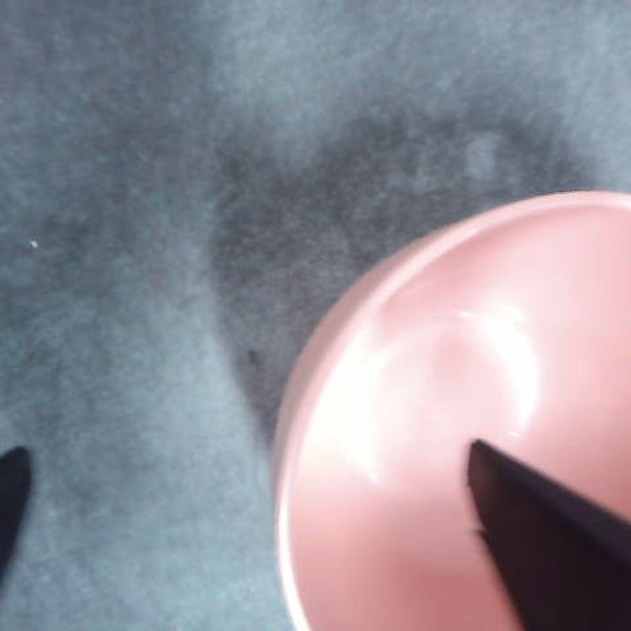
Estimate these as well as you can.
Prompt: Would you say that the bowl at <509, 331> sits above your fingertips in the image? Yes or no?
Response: Yes.

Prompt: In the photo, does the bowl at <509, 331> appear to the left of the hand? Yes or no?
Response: no

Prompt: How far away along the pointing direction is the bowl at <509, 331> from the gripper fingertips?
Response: 0.056 metres ahead.

